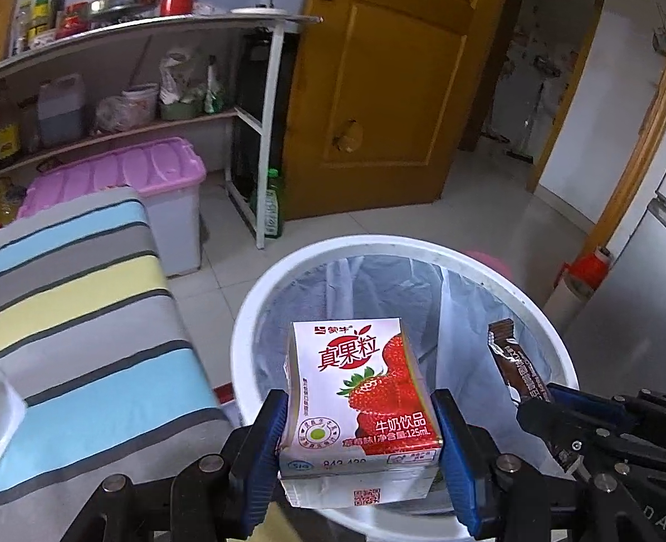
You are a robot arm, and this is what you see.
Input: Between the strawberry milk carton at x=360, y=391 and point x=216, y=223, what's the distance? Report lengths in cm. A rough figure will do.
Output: 120 cm
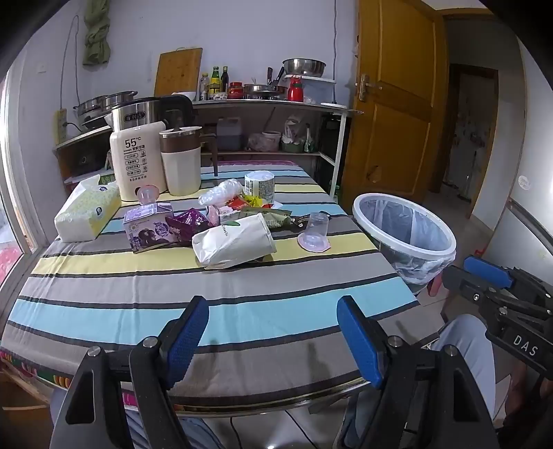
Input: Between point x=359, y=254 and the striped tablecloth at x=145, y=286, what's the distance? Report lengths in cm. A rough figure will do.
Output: 28 cm
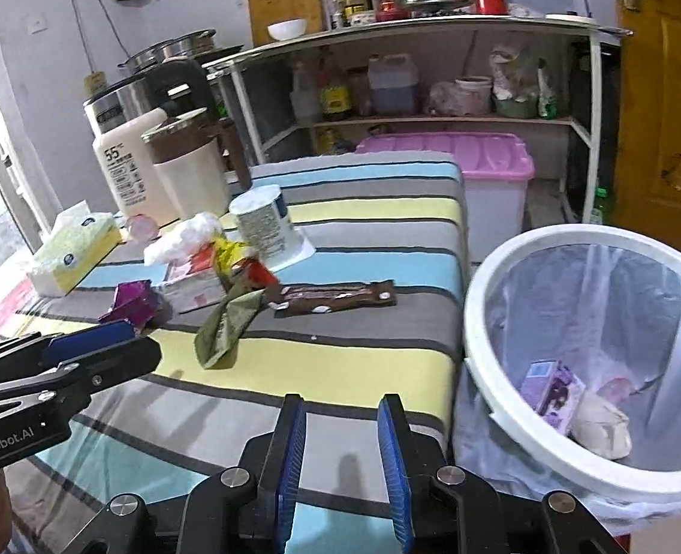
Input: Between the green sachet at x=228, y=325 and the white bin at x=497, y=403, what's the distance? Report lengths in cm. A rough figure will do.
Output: 18 cm
